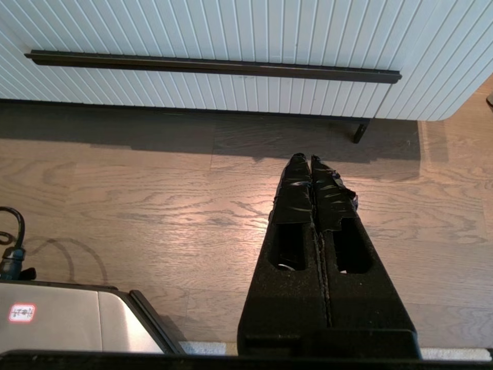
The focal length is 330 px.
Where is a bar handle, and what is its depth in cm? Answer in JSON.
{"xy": [212, 66], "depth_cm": 52.9}
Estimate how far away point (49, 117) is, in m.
0.797
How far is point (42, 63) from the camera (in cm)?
53.3
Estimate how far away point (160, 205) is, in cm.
72.2
